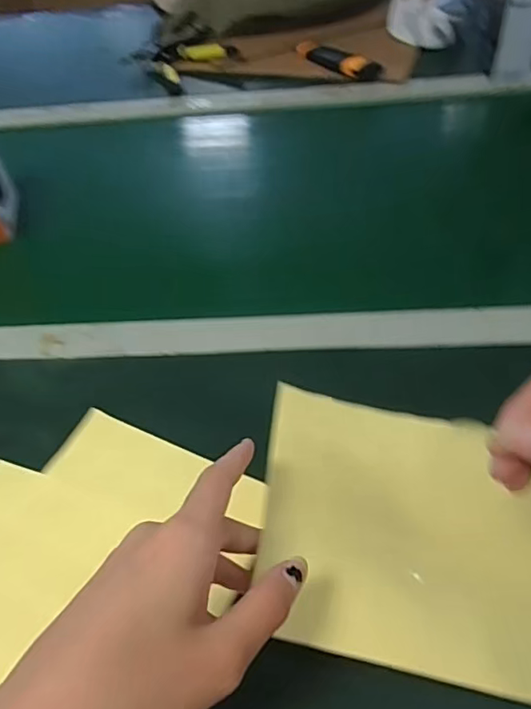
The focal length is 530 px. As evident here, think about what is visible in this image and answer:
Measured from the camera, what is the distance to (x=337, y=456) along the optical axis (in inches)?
13.37

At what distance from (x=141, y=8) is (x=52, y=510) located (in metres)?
1.120

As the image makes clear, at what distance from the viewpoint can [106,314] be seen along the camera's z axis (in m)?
0.856

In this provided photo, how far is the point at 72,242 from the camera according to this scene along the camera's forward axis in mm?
787

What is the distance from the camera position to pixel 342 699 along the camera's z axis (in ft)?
1.369

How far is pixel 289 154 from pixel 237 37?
0.671ft

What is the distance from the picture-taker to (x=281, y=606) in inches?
8.37

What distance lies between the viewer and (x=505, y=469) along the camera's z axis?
0.713 ft

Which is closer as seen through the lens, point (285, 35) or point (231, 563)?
point (231, 563)

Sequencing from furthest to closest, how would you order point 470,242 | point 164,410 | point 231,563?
point 470,242, point 164,410, point 231,563

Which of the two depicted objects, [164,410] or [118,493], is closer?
[118,493]

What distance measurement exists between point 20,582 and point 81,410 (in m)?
0.127

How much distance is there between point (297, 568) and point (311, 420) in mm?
133

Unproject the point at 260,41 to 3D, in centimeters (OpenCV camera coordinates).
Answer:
(-0.8, -50.1, 84.1)

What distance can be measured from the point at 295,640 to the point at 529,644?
128 mm

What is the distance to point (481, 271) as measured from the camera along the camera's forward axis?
96.3 centimetres

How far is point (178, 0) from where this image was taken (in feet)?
2.864

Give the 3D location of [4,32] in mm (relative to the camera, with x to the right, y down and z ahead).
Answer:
(-519, -639, 1044)

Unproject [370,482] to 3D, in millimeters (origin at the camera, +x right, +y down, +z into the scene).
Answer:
(66, 81, 331)

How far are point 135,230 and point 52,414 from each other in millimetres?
496

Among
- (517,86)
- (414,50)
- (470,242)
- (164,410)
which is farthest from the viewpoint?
(470,242)

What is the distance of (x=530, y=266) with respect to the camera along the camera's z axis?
0.944m
